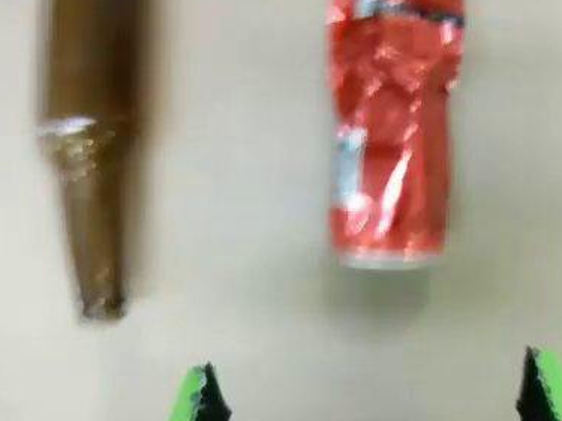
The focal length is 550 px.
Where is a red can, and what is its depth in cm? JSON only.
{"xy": [393, 114], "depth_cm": 21.6}
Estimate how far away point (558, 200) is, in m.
0.262
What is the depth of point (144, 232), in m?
0.272
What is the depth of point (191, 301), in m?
0.277
